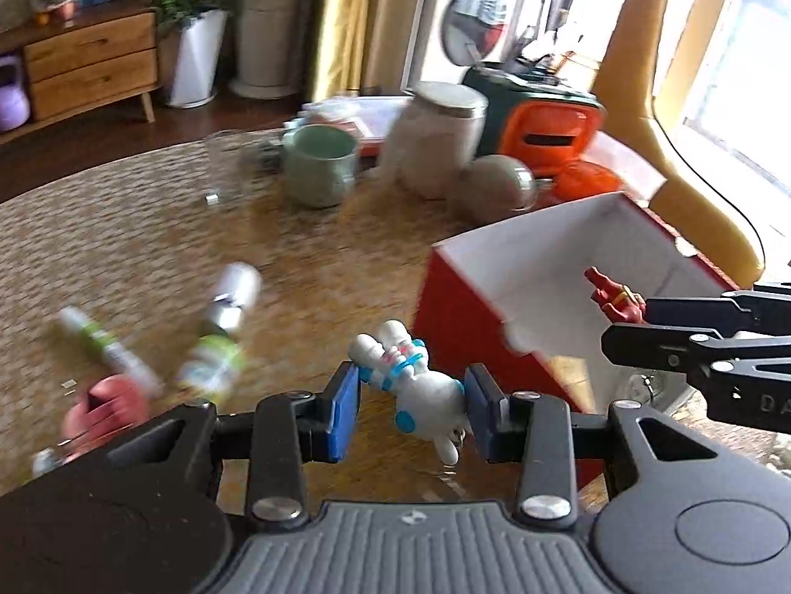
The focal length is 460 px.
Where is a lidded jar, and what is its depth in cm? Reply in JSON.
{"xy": [439, 136], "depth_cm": 52.2}
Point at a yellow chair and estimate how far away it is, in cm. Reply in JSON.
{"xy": [629, 79], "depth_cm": 95.7}
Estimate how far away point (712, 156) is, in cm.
222.0
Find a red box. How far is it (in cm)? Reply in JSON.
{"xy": [466, 314], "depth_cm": 33.6}
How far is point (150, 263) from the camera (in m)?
0.421
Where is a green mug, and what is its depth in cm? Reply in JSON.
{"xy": [318, 163], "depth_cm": 47.8}
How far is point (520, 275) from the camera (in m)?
0.461
